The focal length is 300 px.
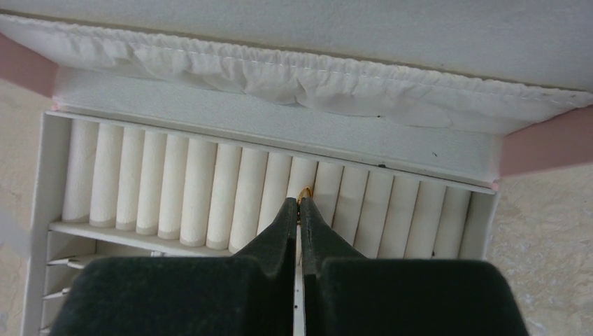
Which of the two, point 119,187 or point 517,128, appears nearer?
point 517,128

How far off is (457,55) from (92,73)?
163 mm

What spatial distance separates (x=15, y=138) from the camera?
24.5 cm

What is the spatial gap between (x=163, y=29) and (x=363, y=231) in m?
0.12

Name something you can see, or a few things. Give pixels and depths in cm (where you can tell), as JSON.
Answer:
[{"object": "rolls", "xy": [175, 189], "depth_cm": 16.5}, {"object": "tiny ring", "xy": [305, 190]}]

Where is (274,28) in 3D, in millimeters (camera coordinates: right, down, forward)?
(-8, -42, 88)

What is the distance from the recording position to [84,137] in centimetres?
16.3

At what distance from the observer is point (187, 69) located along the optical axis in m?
0.11

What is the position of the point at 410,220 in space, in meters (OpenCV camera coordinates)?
(0.055, 0.024, 0.155)

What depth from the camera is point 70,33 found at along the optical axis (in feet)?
0.35

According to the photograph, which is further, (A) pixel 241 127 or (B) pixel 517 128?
(A) pixel 241 127

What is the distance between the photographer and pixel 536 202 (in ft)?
0.69

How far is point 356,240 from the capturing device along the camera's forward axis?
6.24 inches

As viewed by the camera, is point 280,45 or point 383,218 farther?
point 383,218

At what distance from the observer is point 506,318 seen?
3.0cm

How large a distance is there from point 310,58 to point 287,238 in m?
0.06

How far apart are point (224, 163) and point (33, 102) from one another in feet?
0.65

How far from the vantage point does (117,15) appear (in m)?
0.10
